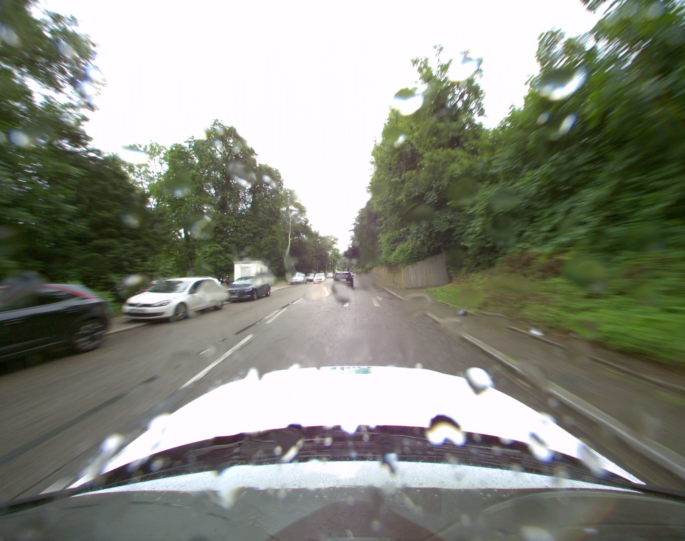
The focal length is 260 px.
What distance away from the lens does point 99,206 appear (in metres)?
9.98

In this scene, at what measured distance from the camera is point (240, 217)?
38.5m

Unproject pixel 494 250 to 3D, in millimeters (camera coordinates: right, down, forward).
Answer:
(6880, -853, 12001)

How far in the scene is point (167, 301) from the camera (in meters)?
8.82

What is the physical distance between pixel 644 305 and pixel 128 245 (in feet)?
48.1

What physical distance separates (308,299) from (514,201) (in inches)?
421

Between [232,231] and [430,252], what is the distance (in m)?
26.5

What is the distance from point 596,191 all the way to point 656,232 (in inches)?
52.1

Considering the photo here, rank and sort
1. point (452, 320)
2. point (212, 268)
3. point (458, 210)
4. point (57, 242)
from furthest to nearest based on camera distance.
point (212, 268)
point (458, 210)
point (57, 242)
point (452, 320)

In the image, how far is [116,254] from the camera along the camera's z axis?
386 inches

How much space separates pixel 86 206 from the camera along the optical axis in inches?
411

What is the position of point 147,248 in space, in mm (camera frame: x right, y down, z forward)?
(-8619, -891, 11067)

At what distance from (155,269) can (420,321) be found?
12209mm

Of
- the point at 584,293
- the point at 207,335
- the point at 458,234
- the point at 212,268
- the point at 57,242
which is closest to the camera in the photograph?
the point at 584,293

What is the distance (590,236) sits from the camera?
19.2 feet

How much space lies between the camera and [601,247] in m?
6.30

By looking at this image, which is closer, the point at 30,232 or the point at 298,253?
the point at 30,232

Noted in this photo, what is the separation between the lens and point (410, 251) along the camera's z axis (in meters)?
19.6

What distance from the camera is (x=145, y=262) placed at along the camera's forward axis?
1142 cm

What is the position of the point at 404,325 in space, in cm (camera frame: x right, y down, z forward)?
(160, 157, 716)

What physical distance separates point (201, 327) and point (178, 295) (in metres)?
2.62

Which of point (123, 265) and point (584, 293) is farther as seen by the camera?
point (123, 265)

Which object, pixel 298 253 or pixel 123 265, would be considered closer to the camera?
pixel 123 265
